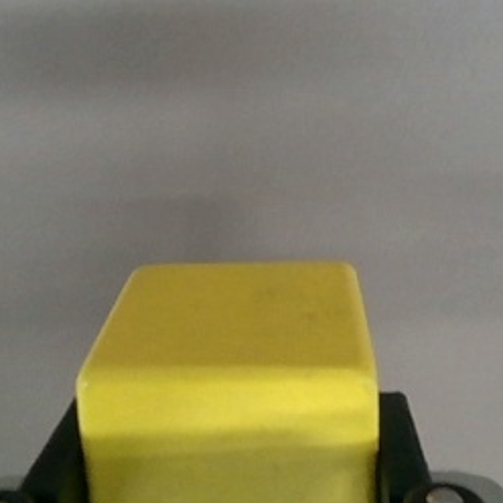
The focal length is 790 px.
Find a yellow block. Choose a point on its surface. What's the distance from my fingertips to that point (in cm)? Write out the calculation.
Where the fingertips would meet: at (239, 430), depth ≈ 16.4 cm
Yellow block: at (230, 374), depth ≈ 12.7 cm
Ahead = object depth - fingertip depth = 12.7 - 16.4 = -3.7 cm
Right of the fingertips ≈ 0.1 cm
Down from the fingertips ≈ -2.3 cm
Straight-line distance = √(ahead² + right² + down²) = √((-3.7)² + 0.1² + (-2.3)²) = 4.4 cm
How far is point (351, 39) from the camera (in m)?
0.254
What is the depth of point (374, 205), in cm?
26.8
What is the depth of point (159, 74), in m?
0.259
